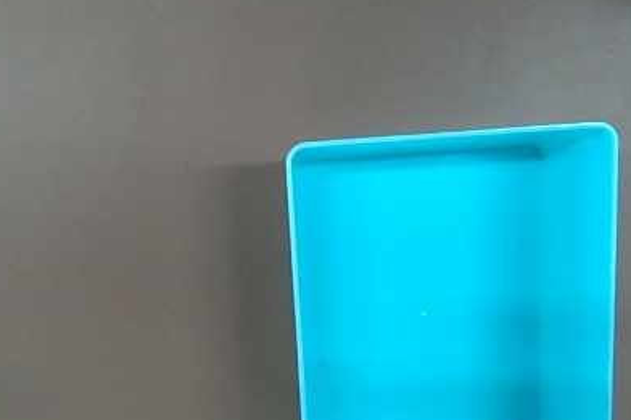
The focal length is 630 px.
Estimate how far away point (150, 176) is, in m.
0.562
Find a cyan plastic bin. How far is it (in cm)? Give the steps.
Location: (453, 251)
Edge pixels: (298, 343), (611, 325)
Apparent span = √((611 − 298)² + (343 − 325)²) = 314 px
True span ≈ 25.7 cm
Depth = focal length × true span / apparent span = 630 × 25.7 / 314 = 51.6 cm
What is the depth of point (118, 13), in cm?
54.2
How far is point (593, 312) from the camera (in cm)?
49.4
